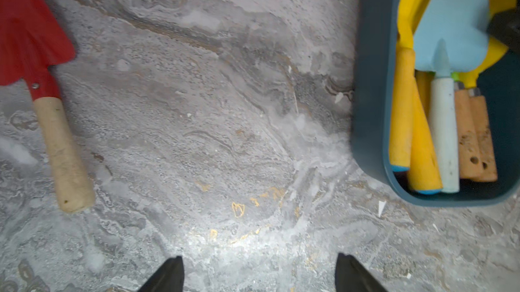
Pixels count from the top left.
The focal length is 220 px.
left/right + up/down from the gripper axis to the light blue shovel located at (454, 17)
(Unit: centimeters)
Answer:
Right by 17.2 centimeters, up by 9.1 centimeters.
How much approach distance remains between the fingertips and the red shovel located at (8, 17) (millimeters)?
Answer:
Approximately 137 millimeters.
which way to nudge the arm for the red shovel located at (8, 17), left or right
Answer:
Left.
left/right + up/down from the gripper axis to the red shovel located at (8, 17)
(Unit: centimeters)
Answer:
Left by 20.1 centimeters, up by 9.1 centimeters.
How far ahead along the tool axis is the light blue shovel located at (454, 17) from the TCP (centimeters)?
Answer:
Approximately 15.7 centimeters.
